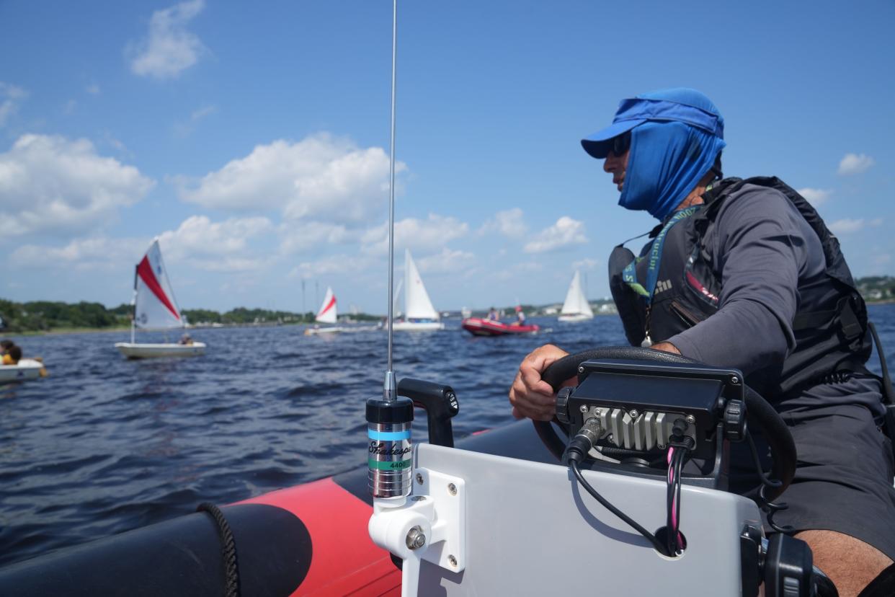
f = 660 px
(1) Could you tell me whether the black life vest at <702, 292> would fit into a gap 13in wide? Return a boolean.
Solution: False
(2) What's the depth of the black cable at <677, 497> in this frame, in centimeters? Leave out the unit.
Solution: 72.9
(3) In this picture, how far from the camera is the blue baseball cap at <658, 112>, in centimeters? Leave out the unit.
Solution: 144.1
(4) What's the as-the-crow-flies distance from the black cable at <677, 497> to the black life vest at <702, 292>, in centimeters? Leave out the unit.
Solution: 62.5
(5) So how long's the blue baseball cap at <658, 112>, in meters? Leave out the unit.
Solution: 0.299
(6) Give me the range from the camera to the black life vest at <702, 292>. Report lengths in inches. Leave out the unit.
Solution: 49.6
